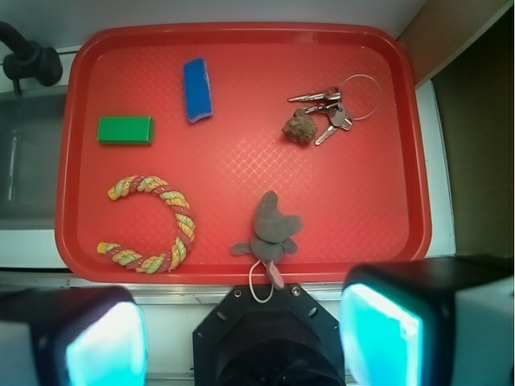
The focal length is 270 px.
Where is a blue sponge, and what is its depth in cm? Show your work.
Pixel: (197, 89)
Endpoints: (184, 91), (210, 89)
Apparent size = sqrt((210 - 184)^2 + (91 - 89)^2) = 26 px
Real size ≈ 2.9 cm
Depth = focal length * real size / apparent size = 270 * 2.9 / 26 = 30.1 cm
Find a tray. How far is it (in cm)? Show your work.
Pixel: (241, 45)
Endpoints: (60, 154), (422, 154)
Apparent size = 422 - 60 = 362 px
Real size ≈ 40.3 cm
Depth = focal length * real size / apparent size = 270 * 40.3 / 362 = 30.1 cm
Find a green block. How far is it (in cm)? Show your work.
Pixel: (125, 130)
Endpoints: (98, 130), (154, 130)
Apparent size = 154 - 98 = 56 px
Real size ≈ 6.3 cm
Depth = focal length * real size / apparent size = 270 * 6.3 / 56 = 30.4 cm
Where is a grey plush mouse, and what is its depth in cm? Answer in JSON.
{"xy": [273, 227], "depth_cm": 24.7}
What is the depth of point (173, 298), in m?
0.283
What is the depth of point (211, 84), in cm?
30.6
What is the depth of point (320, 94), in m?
0.300
